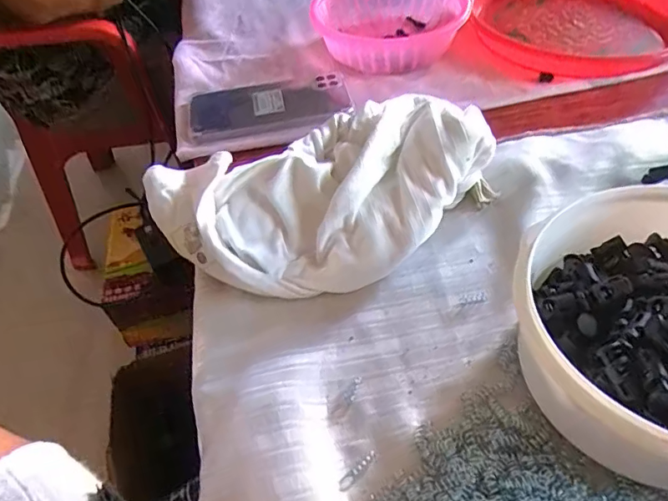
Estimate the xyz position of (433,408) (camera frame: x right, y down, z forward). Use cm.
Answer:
(6.1, 9.6, 29.8)

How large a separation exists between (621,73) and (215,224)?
1.454 feet

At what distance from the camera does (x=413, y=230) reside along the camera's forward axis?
35.3 centimetres

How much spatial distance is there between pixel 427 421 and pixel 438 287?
0.10 meters

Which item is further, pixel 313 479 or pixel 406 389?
pixel 406 389

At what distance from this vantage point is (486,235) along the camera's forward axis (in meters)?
0.38

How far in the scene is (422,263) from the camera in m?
0.37

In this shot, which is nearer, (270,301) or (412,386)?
(412,386)

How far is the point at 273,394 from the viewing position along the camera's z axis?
0.30 metres

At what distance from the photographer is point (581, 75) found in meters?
0.52

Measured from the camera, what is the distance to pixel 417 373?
316 mm

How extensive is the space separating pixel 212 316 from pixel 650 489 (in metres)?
0.28

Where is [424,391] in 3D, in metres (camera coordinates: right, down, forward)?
(0.057, 0.088, 0.308)

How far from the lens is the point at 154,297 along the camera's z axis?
80.7 cm

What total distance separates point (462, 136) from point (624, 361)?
7.34 inches

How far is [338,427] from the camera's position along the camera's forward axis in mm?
297

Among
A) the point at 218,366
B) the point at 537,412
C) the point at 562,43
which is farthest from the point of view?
the point at 562,43

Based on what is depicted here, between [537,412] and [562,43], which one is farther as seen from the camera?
[562,43]

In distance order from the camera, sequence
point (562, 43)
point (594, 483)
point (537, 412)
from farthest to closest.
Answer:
point (562, 43) → point (537, 412) → point (594, 483)

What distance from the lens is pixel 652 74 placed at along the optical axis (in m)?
0.50

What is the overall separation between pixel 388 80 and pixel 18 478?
48.5 cm

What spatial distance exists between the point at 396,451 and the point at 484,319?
0.361 ft

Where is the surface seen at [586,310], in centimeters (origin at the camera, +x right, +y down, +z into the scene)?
(13.6, 3.2, 26.3)
